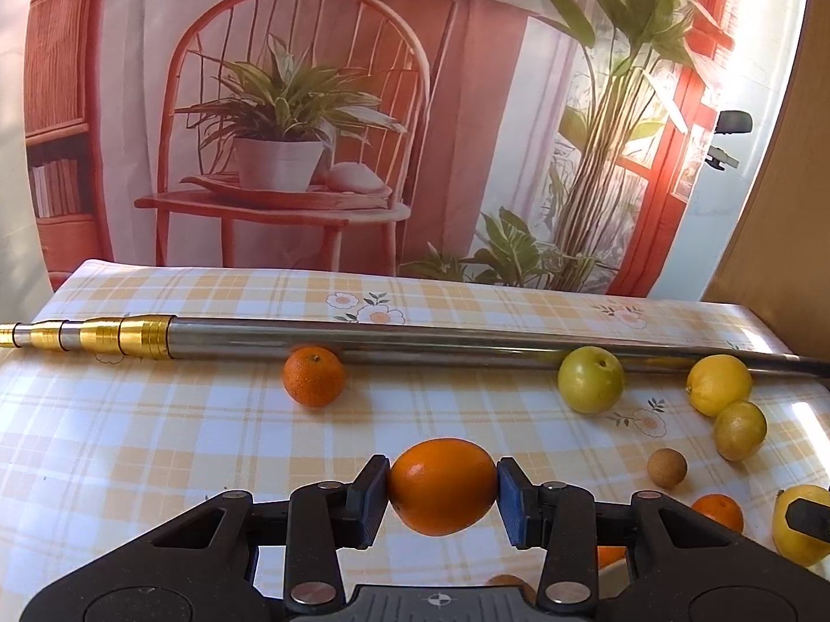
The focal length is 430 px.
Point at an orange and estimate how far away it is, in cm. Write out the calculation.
Position in the image: (442, 480)
Edge pixels: (434, 438), (453, 534)
Span in the image = sqrt((453 - 434)^2 + (534 - 438)^2) = 98 px
Real span ≈ 3.1 cm
Distance = focal length * real span / span in the image = 430 * 3.1 / 98 = 13.6 cm
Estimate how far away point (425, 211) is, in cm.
66.7
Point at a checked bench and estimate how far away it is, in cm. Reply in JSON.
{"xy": [159, 435], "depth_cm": 21.3}
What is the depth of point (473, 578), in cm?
19.2
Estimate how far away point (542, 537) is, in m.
0.099
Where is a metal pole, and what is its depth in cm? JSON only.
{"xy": [390, 342], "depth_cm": 28.8}
